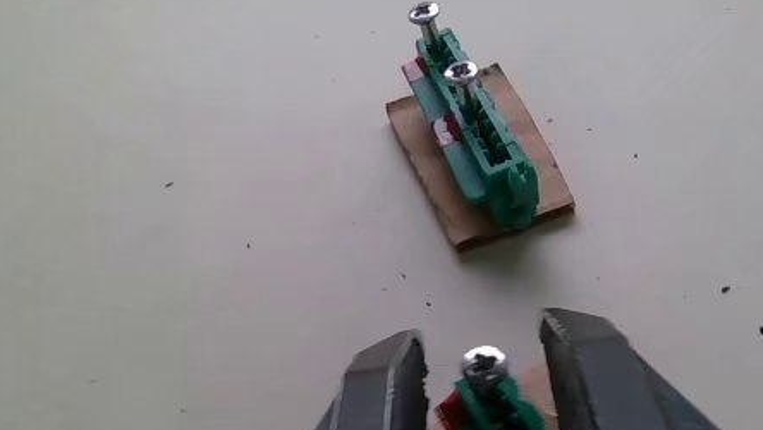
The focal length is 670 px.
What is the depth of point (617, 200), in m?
0.132
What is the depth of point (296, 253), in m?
0.141
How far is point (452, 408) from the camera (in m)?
0.109
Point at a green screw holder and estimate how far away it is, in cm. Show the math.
Position in the image: (494, 171)
Edges: (436, 136), (494, 102)
Apparent size = sqrt((494 - 436)^2 + (136 - 102)^2) = 67 px
Actual size: about 1.3 cm
Depth = focal length * actual size / apparent size = 670 * 1.3 / 67 = 13.0 cm
